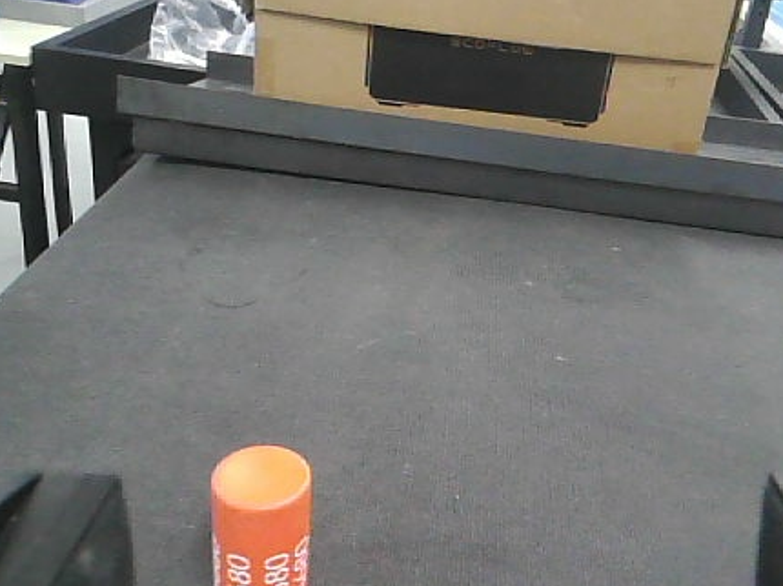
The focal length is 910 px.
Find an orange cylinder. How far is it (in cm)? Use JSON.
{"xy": [263, 539], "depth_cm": 40.0}
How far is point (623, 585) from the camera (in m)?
0.484
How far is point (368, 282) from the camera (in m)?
0.742
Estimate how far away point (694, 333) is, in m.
0.729
